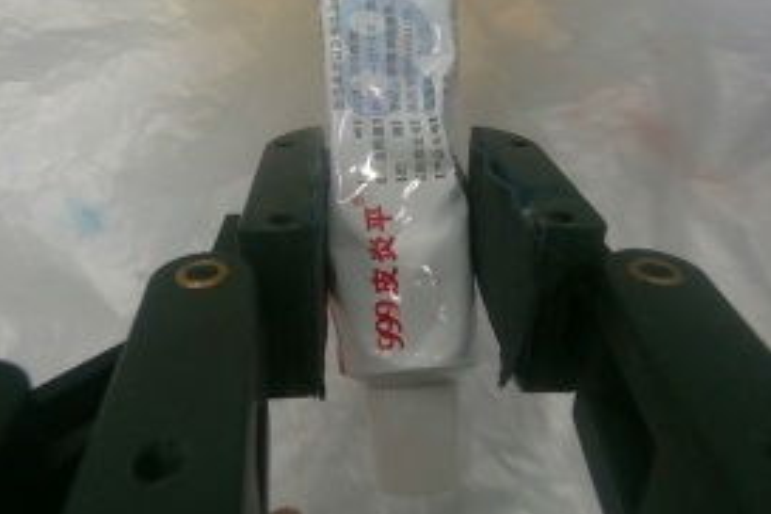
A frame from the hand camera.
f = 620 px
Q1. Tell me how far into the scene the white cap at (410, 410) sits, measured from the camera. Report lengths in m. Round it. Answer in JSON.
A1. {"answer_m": 0.09}

